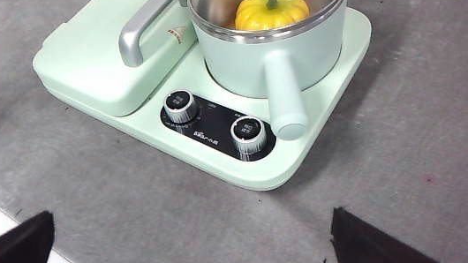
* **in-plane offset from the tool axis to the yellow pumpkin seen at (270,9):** 8 cm to the right, then 4 cm up
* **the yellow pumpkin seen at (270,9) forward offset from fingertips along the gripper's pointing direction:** 34 cm
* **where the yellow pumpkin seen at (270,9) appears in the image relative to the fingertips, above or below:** above
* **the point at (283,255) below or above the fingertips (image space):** below
